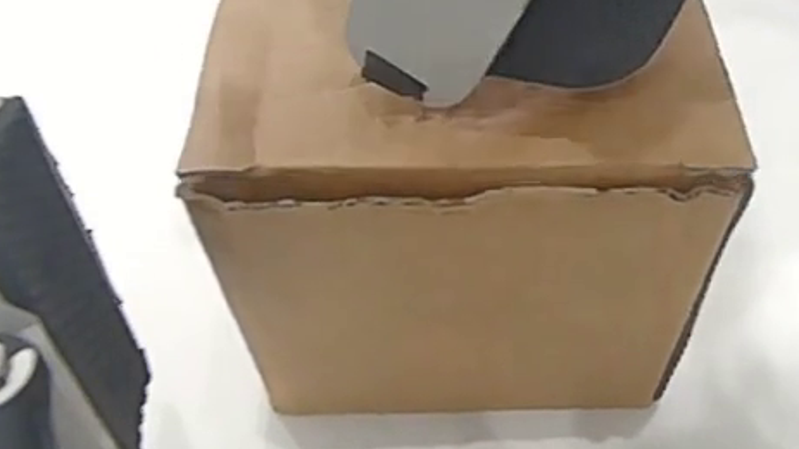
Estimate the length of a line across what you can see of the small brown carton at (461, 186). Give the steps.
Real size ≈ 8.2 cm
Opposite edges: (192, 114), (720, 255)
Size in pixels = √((720 − 192)² + (255 − 114)²) = 547 px
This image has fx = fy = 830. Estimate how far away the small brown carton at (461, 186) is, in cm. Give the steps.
Distance = focal length × real size / size in pixels = 830 × 8.2 / 547 = 12.4 cm
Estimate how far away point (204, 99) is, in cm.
12.1
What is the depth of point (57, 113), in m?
0.234
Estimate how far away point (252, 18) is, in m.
0.133
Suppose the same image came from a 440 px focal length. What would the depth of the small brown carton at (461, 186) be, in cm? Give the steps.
Distance = focal length × real size / size in pixels = 440 × 8.2 / 547 = 6.6 cm
